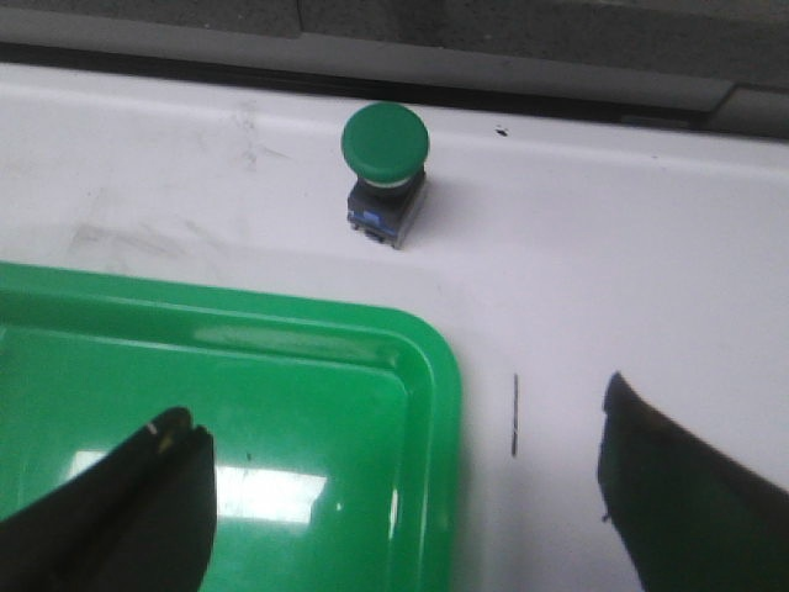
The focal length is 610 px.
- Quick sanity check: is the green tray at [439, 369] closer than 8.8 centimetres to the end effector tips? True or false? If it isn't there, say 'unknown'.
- False
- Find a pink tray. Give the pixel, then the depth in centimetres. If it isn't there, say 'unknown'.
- unknown
